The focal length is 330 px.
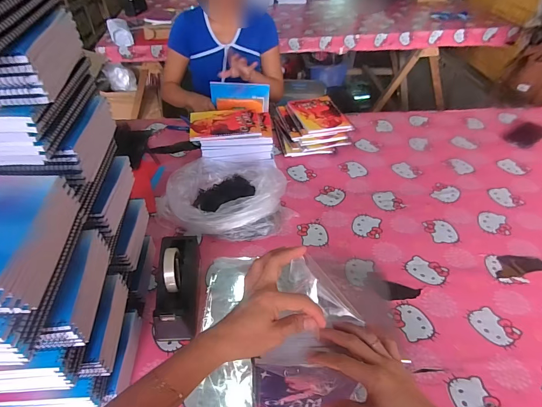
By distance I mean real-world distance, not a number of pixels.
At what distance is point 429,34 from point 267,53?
4.504ft

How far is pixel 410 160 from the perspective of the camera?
1112 mm

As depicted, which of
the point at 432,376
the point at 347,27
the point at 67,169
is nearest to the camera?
the point at 67,169

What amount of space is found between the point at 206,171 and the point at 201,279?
335mm

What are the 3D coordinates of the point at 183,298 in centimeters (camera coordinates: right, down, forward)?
(-17.6, 19.2, 62.6)

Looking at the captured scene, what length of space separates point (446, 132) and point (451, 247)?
1.826 ft

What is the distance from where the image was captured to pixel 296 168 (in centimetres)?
105.9

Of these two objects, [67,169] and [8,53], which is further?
[67,169]

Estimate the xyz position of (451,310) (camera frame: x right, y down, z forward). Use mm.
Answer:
(372, 226, 695)

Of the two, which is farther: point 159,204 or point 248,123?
point 248,123

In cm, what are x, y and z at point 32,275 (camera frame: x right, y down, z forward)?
(-23.1, 6.9, 29.2)

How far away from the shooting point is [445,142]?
3.924 ft

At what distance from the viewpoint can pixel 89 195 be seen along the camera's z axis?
0.468 meters

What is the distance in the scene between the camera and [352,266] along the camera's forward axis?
77.0 cm

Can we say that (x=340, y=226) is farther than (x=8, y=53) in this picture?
Yes

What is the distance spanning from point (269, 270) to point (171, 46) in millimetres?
1231

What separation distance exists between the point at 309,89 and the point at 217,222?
212.8 centimetres

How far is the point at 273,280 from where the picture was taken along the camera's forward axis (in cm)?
39.1

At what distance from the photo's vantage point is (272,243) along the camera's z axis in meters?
0.831

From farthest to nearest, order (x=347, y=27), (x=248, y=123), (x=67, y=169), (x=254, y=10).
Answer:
(x=347, y=27)
(x=254, y=10)
(x=248, y=123)
(x=67, y=169)

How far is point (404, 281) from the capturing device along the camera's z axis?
2.438 feet

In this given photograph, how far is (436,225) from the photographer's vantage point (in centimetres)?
88.1

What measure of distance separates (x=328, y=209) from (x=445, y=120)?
2.219ft
